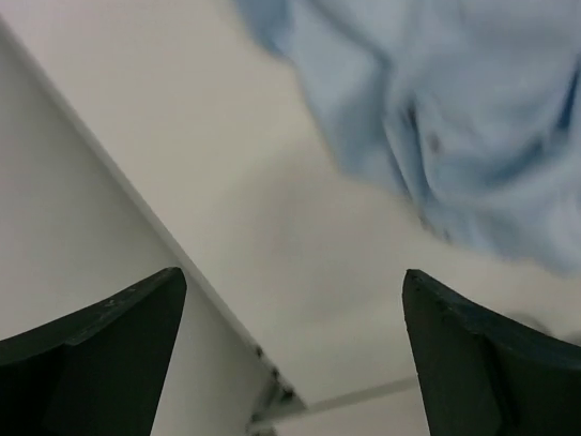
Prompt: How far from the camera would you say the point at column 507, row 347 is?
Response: 0.072 meters

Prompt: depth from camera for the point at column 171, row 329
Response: 0.138 meters

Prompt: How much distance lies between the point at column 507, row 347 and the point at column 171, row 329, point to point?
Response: 0.103 meters

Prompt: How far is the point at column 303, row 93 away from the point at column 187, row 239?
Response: 0.177 meters

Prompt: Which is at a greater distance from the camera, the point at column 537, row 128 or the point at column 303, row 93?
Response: the point at column 303, row 93

